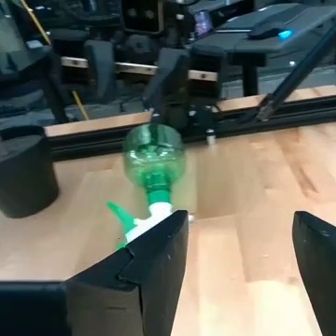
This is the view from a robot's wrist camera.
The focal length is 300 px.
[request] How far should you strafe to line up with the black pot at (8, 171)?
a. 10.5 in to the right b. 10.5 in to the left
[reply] b. 10.5 in to the left
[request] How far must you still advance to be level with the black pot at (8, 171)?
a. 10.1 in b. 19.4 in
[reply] a. 10.1 in
